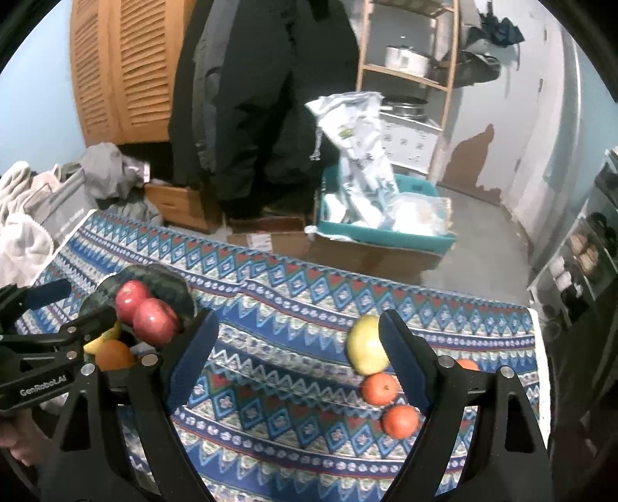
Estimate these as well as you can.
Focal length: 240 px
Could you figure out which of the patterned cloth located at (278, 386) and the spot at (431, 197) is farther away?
The spot at (431, 197).
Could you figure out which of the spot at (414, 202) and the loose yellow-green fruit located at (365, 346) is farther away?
The spot at (414, 202).
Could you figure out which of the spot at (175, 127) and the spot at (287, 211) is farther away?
The spot at (287, 211).
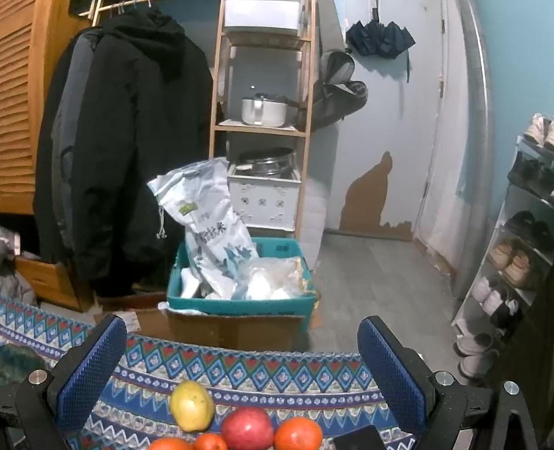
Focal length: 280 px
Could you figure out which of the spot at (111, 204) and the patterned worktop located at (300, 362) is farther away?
The spot at (111, 204).
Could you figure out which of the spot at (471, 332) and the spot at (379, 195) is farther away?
The spot at (379, 195).
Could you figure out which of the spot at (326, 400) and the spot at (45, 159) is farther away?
The spot at (45, 159).
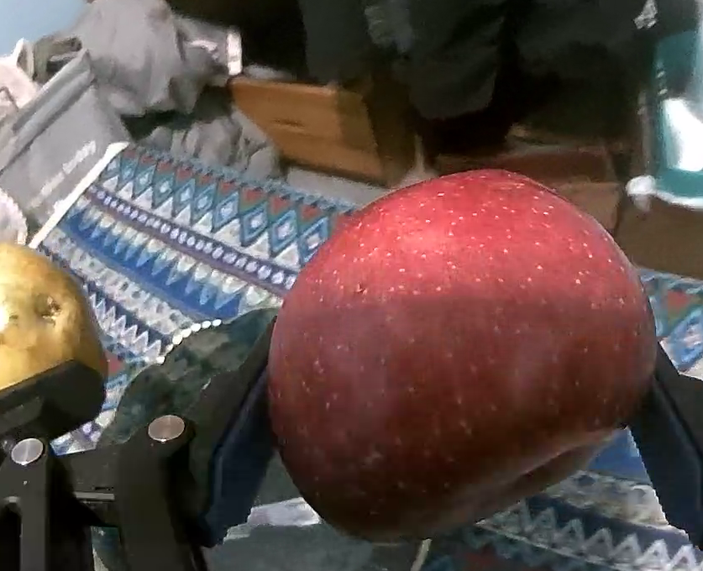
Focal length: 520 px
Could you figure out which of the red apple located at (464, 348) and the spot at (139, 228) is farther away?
The spot at (139, 228).
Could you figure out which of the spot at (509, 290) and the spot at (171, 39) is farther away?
The spot at (171, 39).
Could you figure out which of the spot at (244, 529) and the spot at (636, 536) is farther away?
The spot at (244, 529).
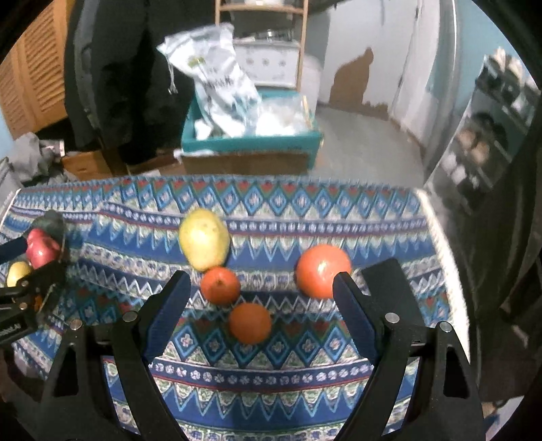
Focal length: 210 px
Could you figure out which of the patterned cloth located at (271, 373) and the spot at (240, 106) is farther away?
The spot at (240, 106).
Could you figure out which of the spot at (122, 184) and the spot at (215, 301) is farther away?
The spot at (122, 184).
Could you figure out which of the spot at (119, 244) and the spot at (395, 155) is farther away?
The spot at (395, 155).
